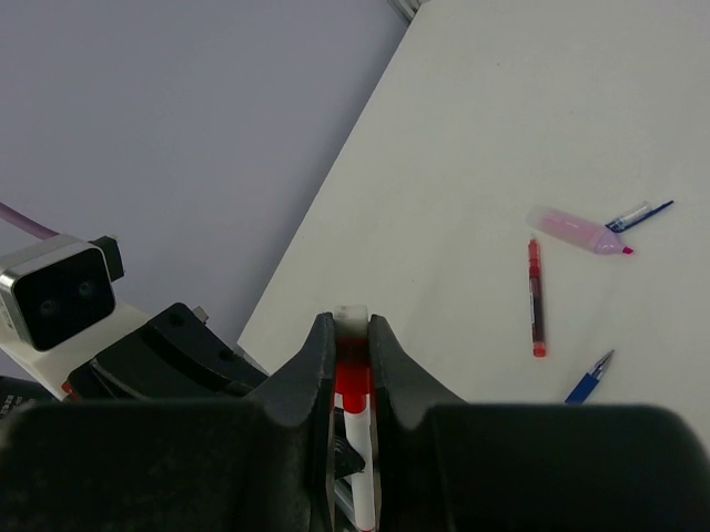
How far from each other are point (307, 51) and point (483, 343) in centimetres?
57.8

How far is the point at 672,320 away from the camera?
1.026 feet

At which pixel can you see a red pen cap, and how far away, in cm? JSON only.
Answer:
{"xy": [354, 382], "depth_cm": 14.6}

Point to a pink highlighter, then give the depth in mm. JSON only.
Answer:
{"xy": [577, 232], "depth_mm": 383}

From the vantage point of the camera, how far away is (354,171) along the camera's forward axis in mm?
704

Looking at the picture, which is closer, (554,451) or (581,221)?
(554,451)

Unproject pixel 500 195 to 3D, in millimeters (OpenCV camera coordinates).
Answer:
(154, -82, 474)

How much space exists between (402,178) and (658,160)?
1.025 feet

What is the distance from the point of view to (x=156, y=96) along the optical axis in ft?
2.010

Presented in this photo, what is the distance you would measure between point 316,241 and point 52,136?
0.377 metres

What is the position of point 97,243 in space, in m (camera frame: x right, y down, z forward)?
(-0.131, -0.014, 0.214)

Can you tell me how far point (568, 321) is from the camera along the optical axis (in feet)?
1.199

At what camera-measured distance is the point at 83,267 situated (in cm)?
20.2

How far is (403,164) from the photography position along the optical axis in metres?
0.622

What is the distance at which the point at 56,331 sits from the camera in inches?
7.78

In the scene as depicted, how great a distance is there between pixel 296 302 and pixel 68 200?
340 millimetres

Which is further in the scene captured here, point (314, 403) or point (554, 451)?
point (314, 403)

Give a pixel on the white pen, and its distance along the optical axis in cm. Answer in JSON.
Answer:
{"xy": [359, 449], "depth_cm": 17.1}

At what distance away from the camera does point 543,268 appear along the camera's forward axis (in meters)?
0.402

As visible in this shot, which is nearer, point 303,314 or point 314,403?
point 314,403
